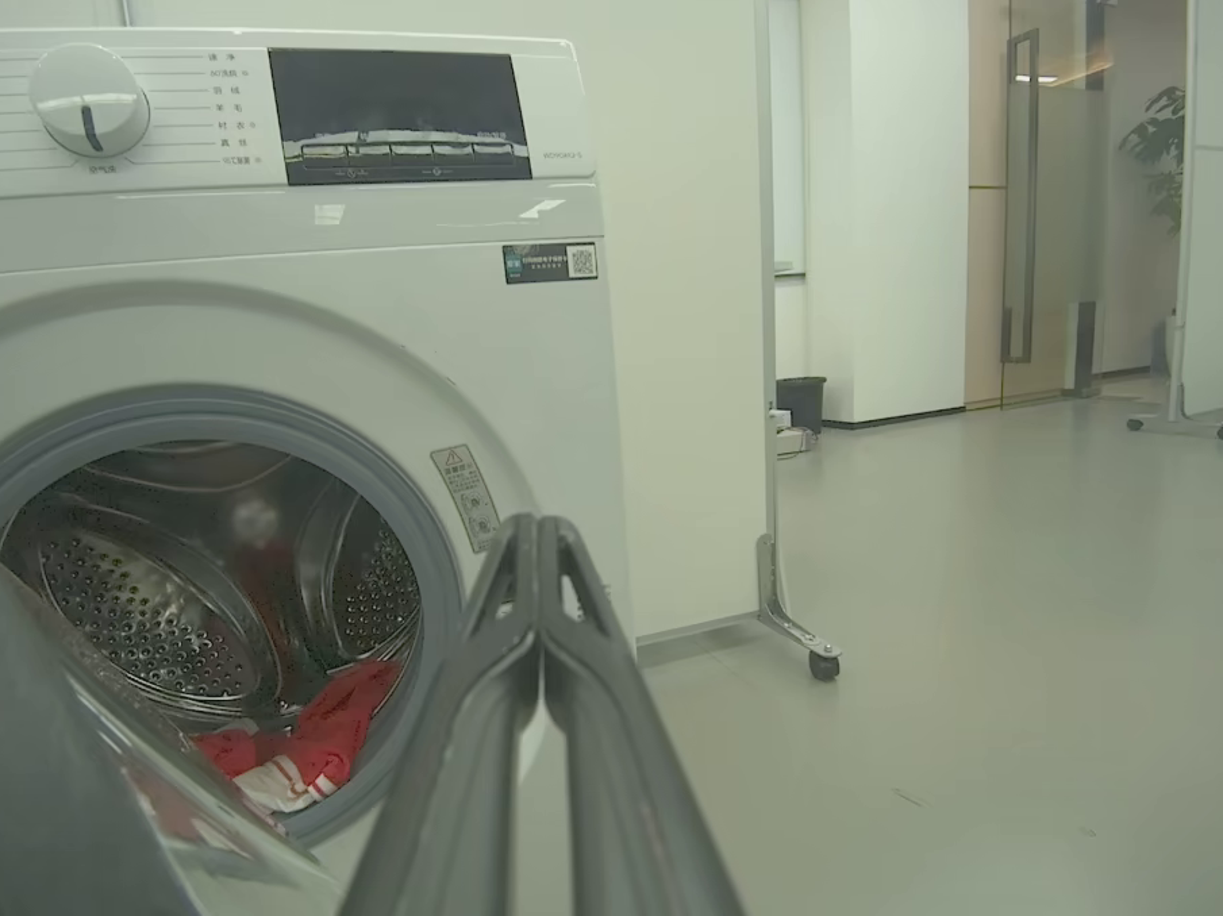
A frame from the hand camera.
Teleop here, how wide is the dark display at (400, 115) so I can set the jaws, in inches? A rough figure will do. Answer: 3 in.
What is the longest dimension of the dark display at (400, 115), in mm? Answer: 145 mm.
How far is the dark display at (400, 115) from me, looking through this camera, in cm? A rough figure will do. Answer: 39 cm.
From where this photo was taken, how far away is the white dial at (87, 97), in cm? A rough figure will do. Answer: 34 cm.
